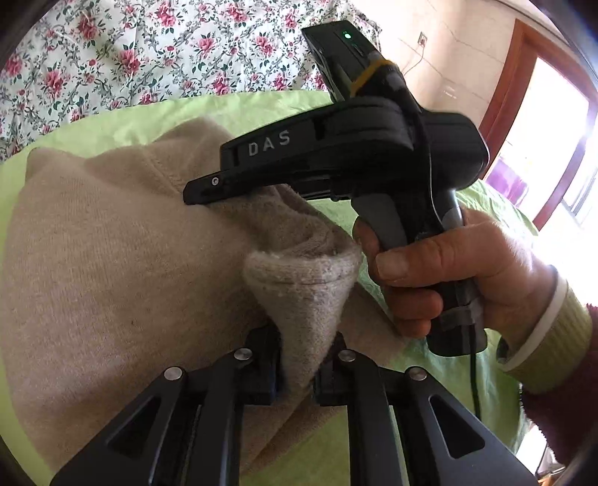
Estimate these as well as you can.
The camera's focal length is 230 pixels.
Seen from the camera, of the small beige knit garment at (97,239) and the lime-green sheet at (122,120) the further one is the lime-green sheet.
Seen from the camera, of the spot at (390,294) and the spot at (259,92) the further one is the spot at (259,92).
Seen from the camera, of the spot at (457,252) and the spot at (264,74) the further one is the spot at (264,74).
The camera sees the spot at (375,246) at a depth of 11.4 cm.
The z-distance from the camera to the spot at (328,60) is 8.3 cm.
